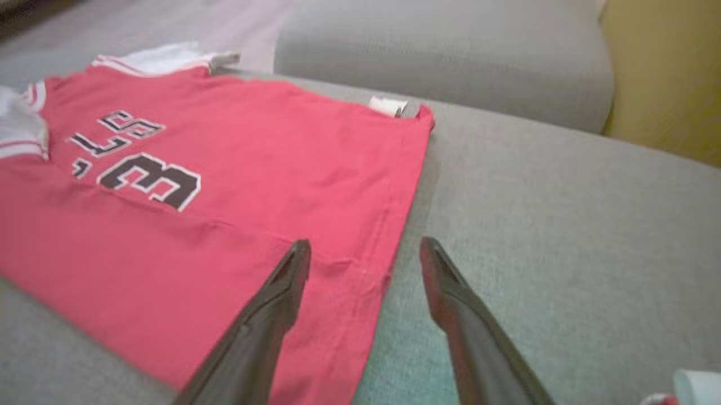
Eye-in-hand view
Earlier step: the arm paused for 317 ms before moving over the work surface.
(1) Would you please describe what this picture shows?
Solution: A red garment with white trim and dark lettering lies spread out on a grey fabric surface, with two dark gripper fingers in front and a grey cushioned shape behind.
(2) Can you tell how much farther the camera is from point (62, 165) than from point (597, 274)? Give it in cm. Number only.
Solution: 4
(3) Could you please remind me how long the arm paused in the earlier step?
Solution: The arm paused for 317 ms.
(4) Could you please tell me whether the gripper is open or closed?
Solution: The gripper is open.
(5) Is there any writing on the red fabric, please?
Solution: Yes, there is.
